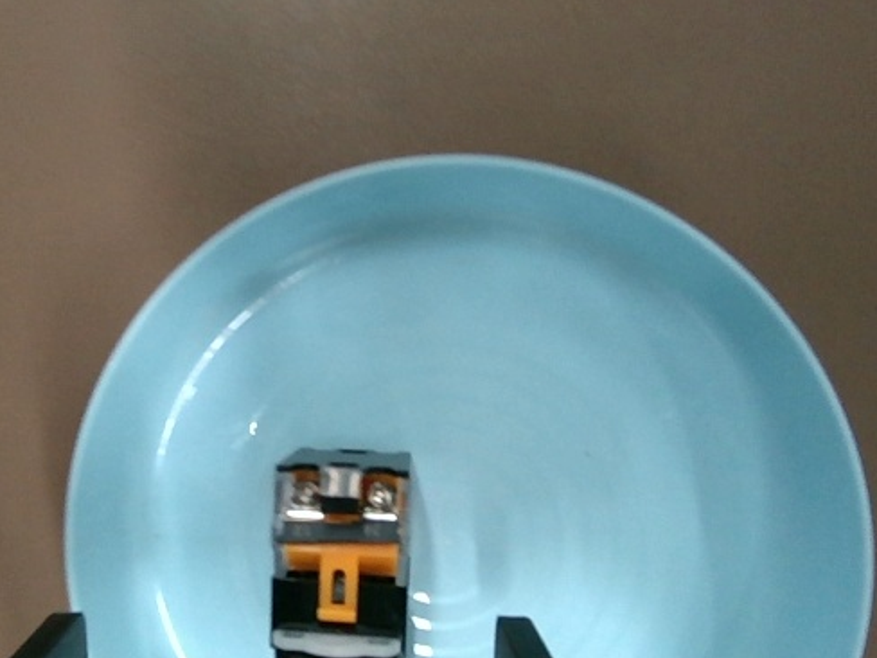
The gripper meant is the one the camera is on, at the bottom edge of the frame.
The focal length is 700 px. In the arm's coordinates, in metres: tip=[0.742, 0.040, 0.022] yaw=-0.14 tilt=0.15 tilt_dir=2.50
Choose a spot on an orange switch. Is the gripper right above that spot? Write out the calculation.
Orange switch: pixel (340, 603)
Spot straight below the gripper: (292, 655)
Gap right in the picture ≈ 0.013 m
Gap up in the picture ≈ 0.016 m
Picture right, in the arm's axes = (cos(yaw), sin(yaw)) = (cos(-0.14), sin(-0.14)) = (0.990, -0.140)
Picture up, in the arm's axes = (-sin(yaw), cos(yaw)) = (0.140, 0.990)
Move = gap right · picture right + gap up · picture up = 0.013 · (0.990, -0.140) + 0.016 · (0.140, 0.990) = (0.015, 0.014) m
New position = tip + move = (0.742, 0.040) + (0.015, 0.014) = (0.757, 0.054) m
Length of the move = √(0.015² + 0.014²) = 0.021 m
Lined up (within 0.02 m)? 0.021 ≥ 0.02, so no
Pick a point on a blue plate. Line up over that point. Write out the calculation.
Blue plate: pixel (620, 401)
Spot straight below the gripper: (292, 655)
Gap right in the picture ≈ 0.080 m
Gap up in the picture ≈ 0.059 m
Picture right, in the arm's axes = (cos(yaw), sin(yaw)) = (cos(-0.14), sin(-0.14)) = (0.990, -0.140)
Picture up, in the arm's axes = (-sin(yaw), cos(yaw)) = (0.140, 0.990)
Move = gap right · picture right + gap up · picture up = 0.080 · (0.990, -0.140) + 0.059 · (0.140, 0.990) = (0.087, 0.047) m
New position = tip + move = (0.742, 0.040) + (0.087, 0.047) = (0.829, 0.087) m
Length of the move = √(0.087² + 0.047²) = 0.099 m
Lined up already (within 0.02 m)? 0.099 ≥ 0.02, so no
